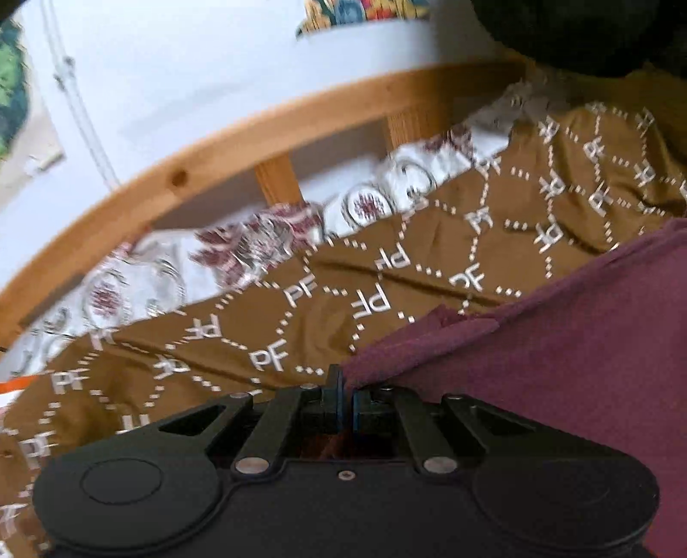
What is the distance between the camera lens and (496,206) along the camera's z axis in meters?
0.28

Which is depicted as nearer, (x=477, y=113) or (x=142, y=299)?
(x=142, y=299)

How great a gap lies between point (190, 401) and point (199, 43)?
1.332 ft

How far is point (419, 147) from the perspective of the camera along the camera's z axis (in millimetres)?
389

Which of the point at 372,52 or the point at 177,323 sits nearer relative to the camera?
the point at 177,323

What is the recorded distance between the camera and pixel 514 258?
0.26m

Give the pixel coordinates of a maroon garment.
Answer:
(558, 365)

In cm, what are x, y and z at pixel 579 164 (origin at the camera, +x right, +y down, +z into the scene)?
(25.5, -14.5, 26.2)

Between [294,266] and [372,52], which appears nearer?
[294,266]

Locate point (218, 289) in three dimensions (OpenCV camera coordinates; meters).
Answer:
(-0.136, -0.008, 0.320)

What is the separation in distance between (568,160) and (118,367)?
484mm

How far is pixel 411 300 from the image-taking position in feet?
0.86

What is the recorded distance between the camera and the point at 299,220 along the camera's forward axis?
1.209ft

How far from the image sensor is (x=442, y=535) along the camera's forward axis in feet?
0.13

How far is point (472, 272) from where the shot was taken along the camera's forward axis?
26.4cm

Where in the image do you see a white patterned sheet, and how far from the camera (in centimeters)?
[241, 249], 35.3 centimeters

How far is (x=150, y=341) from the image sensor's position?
0.24m

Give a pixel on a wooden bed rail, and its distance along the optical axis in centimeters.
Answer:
[258, 133], 32.5 centimeters

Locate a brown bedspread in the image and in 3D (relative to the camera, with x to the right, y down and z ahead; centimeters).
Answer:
(387, 241), at (3.8, -5.2, 29.9)

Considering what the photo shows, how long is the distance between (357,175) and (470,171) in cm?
17.2

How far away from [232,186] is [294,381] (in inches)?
9.81
